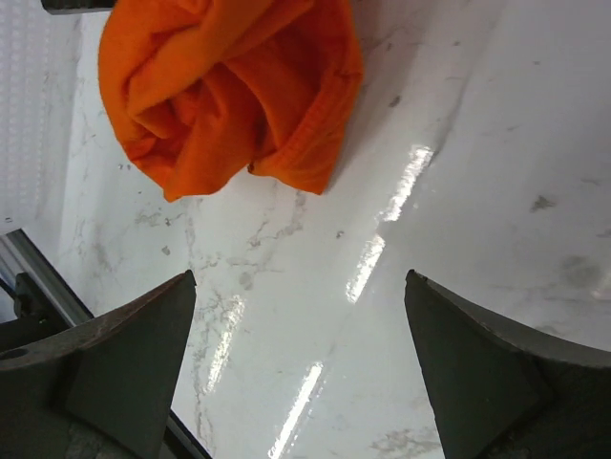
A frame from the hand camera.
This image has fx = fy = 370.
### sideways offset the white perforated plastic basket at 24,19 vs gripper
Give it in cm.
left 27.3

### how much distance between gripper fingers and the orange cloth at 217,86
Give it in cm. Number only.
9.2

### What depth does the camera see the white perforated plastic basket at 24,19 at (cm)? Number only.
36.8

